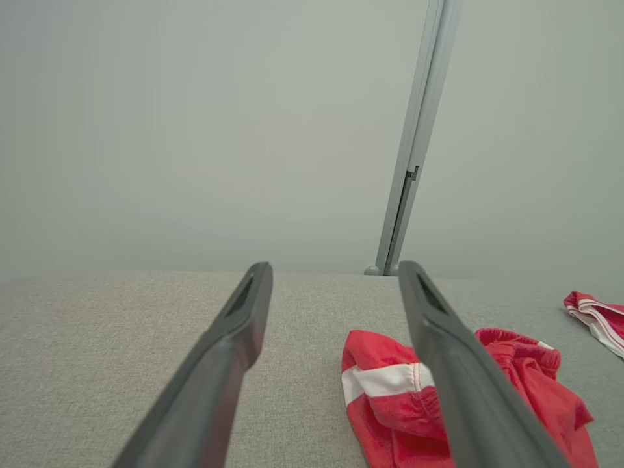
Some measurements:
What's the range from the camera to pixel column 593, row 122, in centimetres? Say it as you would aloud.
Answer:
seventy centimetres
Can you see whether pixel column 570, row 116 or the shorts near column 395, row 390 is farther from the camera?
Answer:
pixel column 570, row 116
nearer the camera? pixel column 490, row 212 or pixel column 207, row 163
Answer:
pixel column 207, row 163
